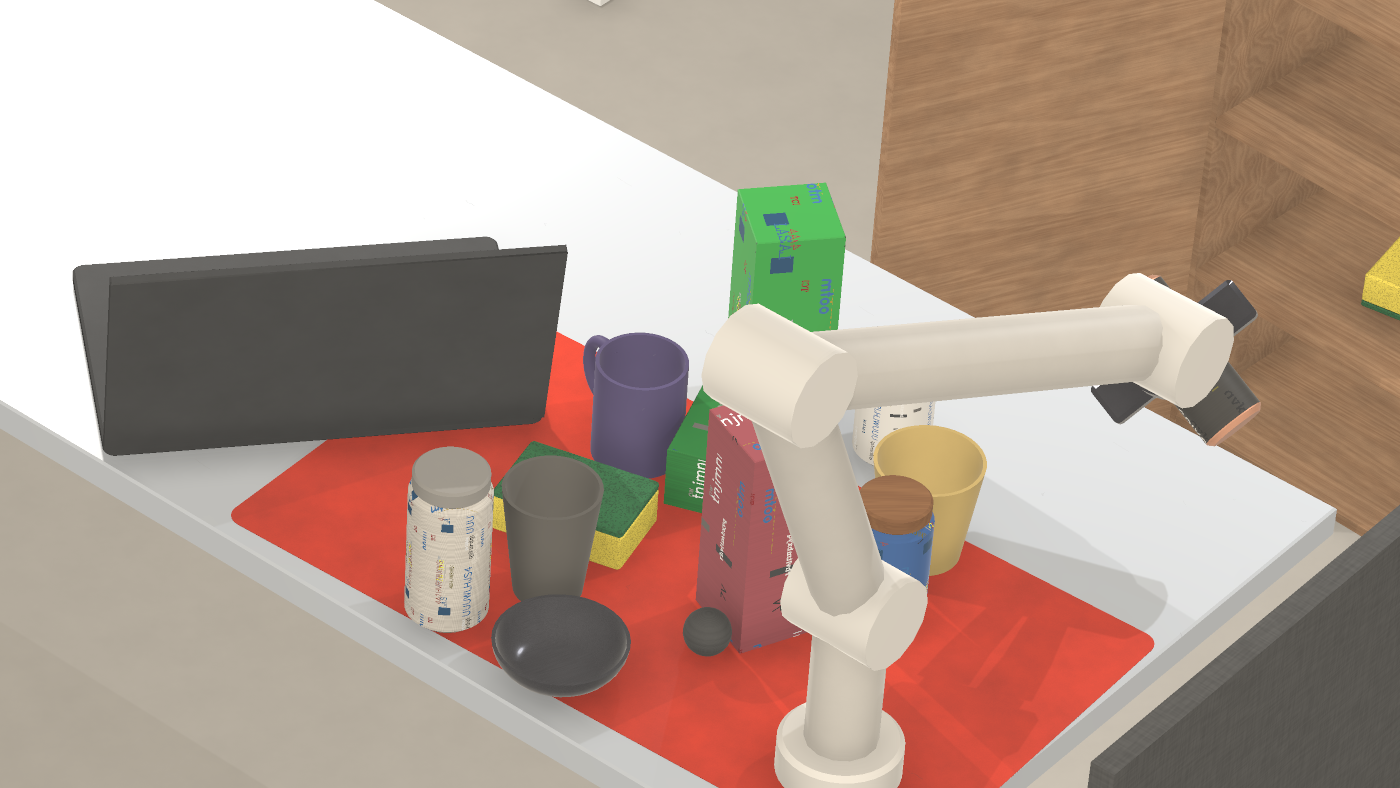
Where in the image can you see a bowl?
(560, 644)

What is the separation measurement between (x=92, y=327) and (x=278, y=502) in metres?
0.26

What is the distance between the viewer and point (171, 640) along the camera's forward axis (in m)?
5.41

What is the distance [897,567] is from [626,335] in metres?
0.33

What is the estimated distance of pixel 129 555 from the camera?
5499 millimetres

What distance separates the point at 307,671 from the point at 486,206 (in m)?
0.66

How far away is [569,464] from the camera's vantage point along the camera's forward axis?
4483mm

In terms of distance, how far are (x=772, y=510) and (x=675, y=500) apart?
22.0cm

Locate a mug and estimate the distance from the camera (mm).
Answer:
(635, 399), 4575 mm

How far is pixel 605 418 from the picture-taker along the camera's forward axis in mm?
4601

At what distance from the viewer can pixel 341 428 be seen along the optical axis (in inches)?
182.37

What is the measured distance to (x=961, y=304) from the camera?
5.53 m

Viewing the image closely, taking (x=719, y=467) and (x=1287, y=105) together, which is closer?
(x=719, y=467)

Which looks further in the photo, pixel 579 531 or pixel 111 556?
pixel 111 556

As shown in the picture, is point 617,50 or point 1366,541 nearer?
point 1366,541

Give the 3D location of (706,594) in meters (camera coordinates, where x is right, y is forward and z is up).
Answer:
(0.005, 4.491, -0.154)

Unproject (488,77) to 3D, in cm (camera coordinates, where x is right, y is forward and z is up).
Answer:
(-18.2, 504.5, 27.3)

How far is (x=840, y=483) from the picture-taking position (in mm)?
4103

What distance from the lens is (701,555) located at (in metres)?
4.48
